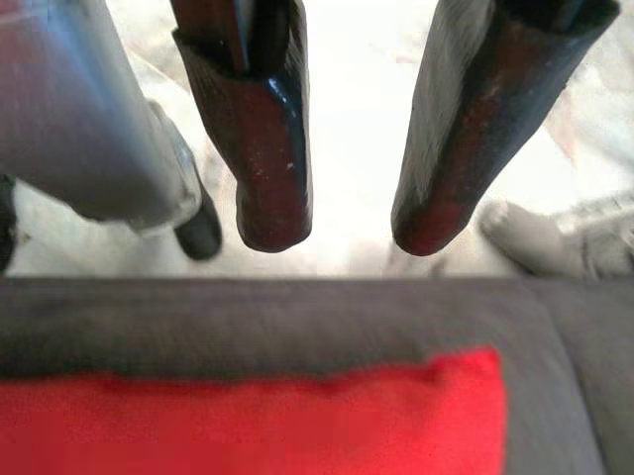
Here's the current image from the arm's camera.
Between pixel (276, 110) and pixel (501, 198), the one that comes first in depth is pixel (276, 110).
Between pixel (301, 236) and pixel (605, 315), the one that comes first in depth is pixel (301, 236).
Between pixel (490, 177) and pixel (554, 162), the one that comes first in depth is pixel (490, 177).
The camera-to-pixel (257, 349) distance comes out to 25.4 cm.
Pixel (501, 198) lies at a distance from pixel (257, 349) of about 65.2 cm.
